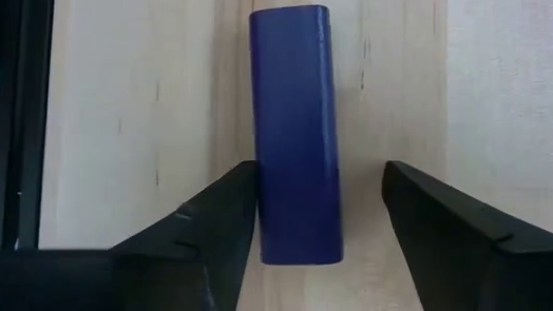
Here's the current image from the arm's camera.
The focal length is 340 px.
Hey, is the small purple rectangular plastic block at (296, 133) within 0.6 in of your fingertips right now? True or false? False.
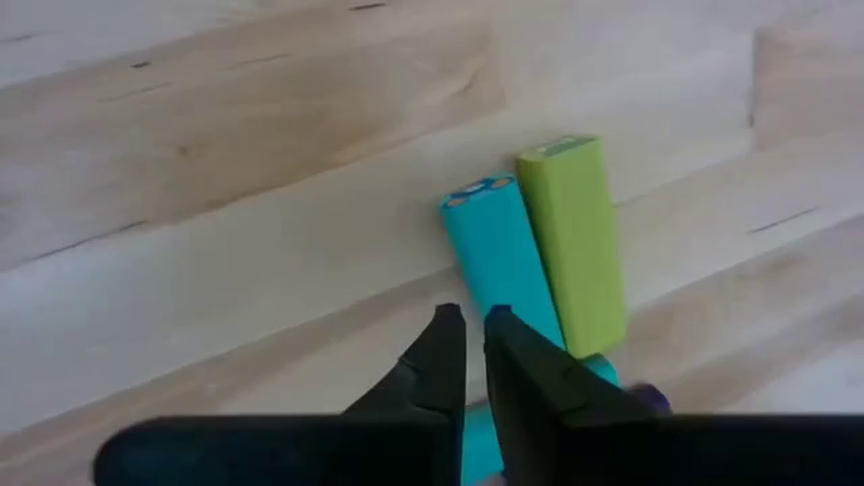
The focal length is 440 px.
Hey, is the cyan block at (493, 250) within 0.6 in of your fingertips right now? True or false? False.
